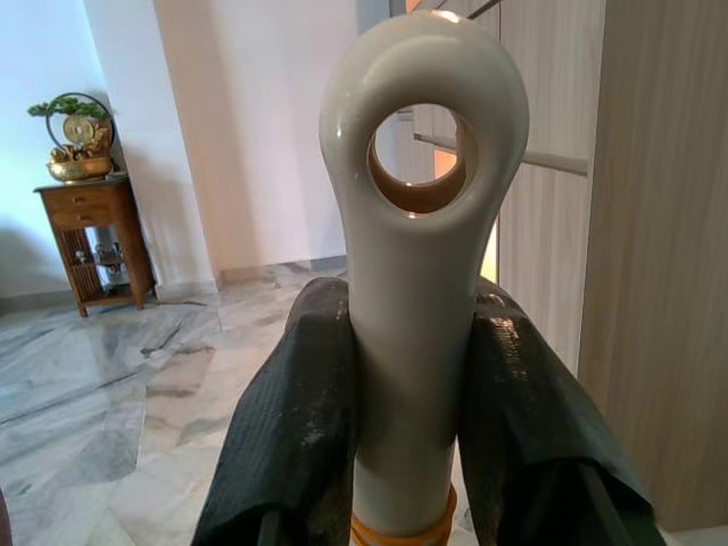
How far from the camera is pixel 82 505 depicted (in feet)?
3.621

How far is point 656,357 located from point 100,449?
139.7 centimetres

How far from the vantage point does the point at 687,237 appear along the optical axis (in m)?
0.734

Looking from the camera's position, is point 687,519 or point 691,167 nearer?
point 691,167

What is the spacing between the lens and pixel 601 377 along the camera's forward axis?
2.590 ft

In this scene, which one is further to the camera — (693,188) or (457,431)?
(693,188)

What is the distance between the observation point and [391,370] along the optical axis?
2.76 inches

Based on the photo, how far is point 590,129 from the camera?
0.675 meters

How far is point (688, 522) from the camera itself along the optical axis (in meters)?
0.893

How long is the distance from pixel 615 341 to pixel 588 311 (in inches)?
3.15

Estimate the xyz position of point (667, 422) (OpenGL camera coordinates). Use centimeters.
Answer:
(53.7, -27.3, -82.4)

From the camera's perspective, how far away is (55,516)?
1.077 meters

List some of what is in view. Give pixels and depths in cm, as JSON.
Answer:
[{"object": "cream-topped broom handle", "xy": [423, 286], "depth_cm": 6.5}]

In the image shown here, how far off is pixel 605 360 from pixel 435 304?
83.0 centimetres

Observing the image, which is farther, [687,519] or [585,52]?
[687,519]

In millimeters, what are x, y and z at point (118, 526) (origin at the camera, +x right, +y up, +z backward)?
(-570, -579, -1035)

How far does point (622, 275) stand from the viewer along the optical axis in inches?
29.18

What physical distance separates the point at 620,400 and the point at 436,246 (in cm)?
88.8
